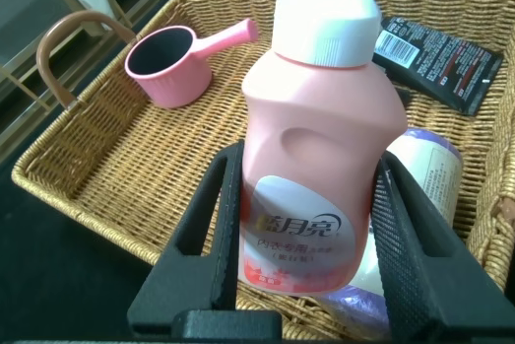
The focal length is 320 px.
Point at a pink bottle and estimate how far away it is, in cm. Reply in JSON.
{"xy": [328, 117], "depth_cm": 8.3}
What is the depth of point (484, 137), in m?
0.249
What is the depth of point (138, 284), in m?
0.277
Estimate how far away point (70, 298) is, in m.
0.286
